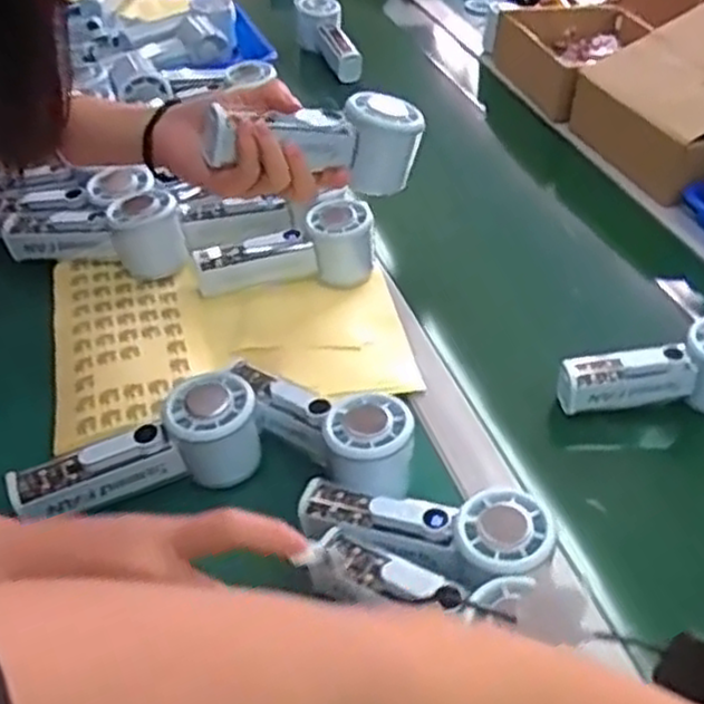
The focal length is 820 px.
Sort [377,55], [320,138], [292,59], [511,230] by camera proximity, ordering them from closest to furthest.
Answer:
[320,138]
[292,59]
[377,55]
[511,230]

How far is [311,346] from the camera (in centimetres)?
67.3

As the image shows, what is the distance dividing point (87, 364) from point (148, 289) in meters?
0.09

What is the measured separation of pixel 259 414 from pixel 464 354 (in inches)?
52.77

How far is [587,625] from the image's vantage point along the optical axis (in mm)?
371

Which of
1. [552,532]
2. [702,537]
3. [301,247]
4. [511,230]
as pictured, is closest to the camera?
[552,532]

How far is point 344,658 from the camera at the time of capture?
28.2 centimetres

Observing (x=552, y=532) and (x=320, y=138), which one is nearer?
(x=552, y=532)

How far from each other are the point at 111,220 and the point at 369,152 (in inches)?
9.23

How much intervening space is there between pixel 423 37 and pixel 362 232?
85.4 cm

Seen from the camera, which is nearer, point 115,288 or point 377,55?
point 115,288

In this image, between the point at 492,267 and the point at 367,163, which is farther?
the point at 492,267

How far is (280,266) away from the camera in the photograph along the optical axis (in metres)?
0.71

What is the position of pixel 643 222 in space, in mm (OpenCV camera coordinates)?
(344, -153, 938)

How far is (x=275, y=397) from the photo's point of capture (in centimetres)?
57.4

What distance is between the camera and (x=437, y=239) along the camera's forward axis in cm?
184.4

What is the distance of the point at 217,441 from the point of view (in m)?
0.54

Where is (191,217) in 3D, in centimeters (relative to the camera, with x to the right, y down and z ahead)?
(-14.2, -12.1, 74.4)

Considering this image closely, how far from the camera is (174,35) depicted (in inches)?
39.80

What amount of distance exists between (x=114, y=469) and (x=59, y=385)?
11.7cm

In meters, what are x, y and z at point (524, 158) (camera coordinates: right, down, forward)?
(0.237, -0.265, 1.100)

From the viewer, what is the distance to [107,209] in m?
0.70

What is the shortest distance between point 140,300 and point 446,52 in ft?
3.08
